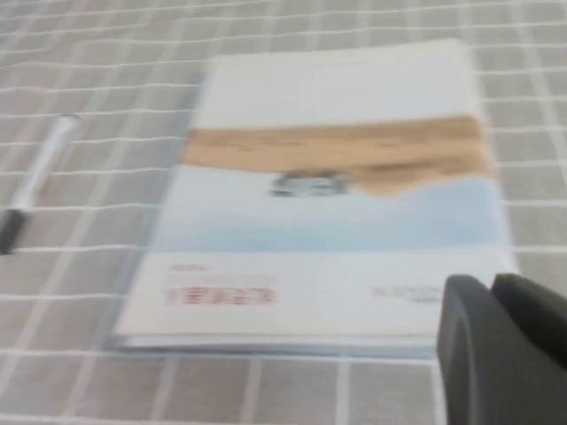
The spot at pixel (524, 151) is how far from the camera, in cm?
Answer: ~38.1 centimetres
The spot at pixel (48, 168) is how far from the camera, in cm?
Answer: ~43.5 centimetres
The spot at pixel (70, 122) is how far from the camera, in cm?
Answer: ~47.5 centimetres
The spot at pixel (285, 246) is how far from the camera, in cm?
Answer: ~32.8 centimetres
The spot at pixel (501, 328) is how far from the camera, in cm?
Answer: ~9.3 centimetres
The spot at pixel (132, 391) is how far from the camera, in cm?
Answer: ~29.1 centimetres
